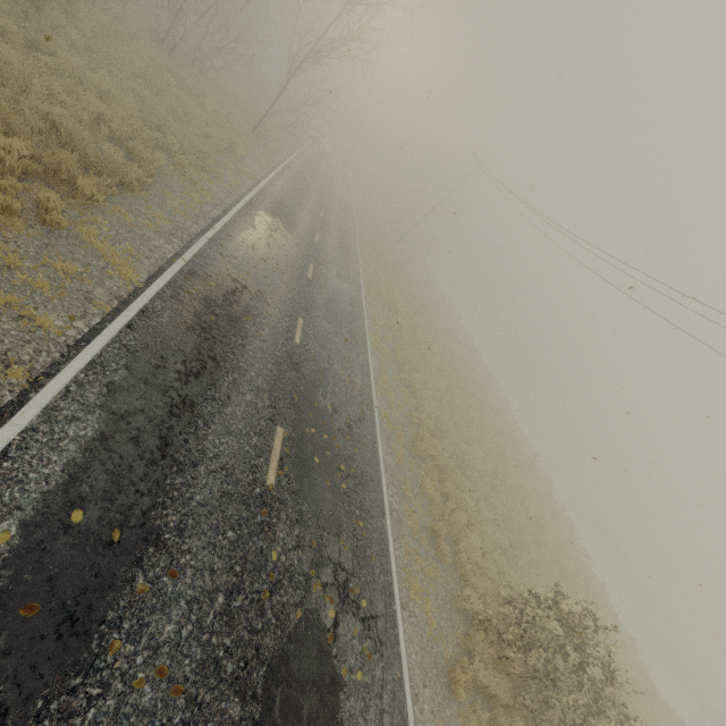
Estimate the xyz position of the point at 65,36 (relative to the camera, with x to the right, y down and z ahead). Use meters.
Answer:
(-9.44, -10.34, 11.51)

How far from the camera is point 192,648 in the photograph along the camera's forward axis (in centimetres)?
435

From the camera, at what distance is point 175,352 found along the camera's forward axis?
7.07 metres

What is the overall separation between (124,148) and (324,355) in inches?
334

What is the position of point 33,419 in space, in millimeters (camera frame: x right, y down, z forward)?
(-4223, 720, 4652)

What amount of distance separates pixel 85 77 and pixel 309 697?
1592 cm

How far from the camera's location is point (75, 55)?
37.9 ft

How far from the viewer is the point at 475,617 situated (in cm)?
982

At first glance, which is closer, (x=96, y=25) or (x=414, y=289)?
(x=96, y=25)

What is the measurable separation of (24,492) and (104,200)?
732 centimetres

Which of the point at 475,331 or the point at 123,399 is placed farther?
the point at 475,331

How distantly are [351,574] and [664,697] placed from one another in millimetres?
23821

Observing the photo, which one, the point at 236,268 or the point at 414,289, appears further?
the point at 414,289

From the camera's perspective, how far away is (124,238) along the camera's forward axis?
8281 mm

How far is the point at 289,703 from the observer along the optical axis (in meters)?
4.78

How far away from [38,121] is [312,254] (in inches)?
400

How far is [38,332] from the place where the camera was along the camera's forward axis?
5.52m

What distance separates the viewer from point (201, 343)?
25.5 ft

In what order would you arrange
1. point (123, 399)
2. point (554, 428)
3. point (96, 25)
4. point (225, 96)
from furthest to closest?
point (554, 428)
point (225, 96)
point (96, 25)
point (123, 399)

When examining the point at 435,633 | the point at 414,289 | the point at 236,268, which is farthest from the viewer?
the point at 414,289

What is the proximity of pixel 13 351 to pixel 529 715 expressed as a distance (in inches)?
496

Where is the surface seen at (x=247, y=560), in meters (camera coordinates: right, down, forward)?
(-1.75, 3.01, 5.53)
